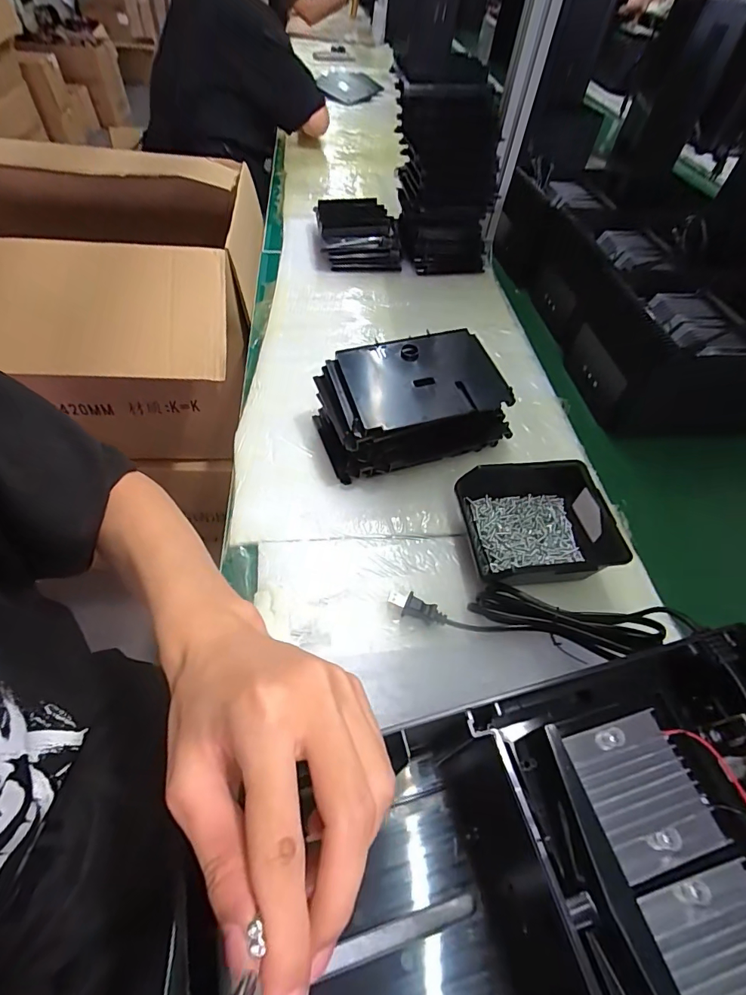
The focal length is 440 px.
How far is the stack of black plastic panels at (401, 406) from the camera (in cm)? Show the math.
Endpoints: (316, 428), (504, 379)
Actual size ≈ 22.7 cm
Size in the image = √((504 − 316)² + (428 − 379)²) = 194 px
Distance = focal length × actual size ÷ size in the image = 440 × 22.7 ÷ 194 = 51.5 cm
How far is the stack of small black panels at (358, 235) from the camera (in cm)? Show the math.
Endpoints: (318, 235), (397, 235)
Actual size ≈ 14.6 cm
Size in the image = 397 − 318 = 79 px
Distance = focal length × actual size ÷ size in the image = 440 × 14.6 ÷ 79 = 81.3 cm
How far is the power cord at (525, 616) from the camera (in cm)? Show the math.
Endpoints: (407, 594), (695, 633)
Actual size ≈ 25.1 cm
Size in the image = √((695 − 407)² + (633 − 594)²) = 291 px
Distance = focal length × actual size ÷ size in the image = 440 × 25.1 ÷ 291 = 38.0 cm
